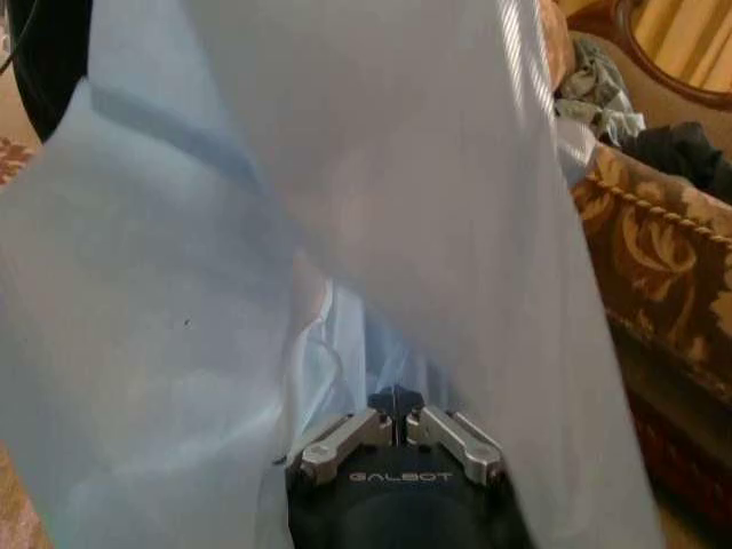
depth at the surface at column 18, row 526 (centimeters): 39
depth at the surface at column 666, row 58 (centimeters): 196
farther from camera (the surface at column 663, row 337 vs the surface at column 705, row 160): surface at column 705, row 160
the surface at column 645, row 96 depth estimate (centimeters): 141
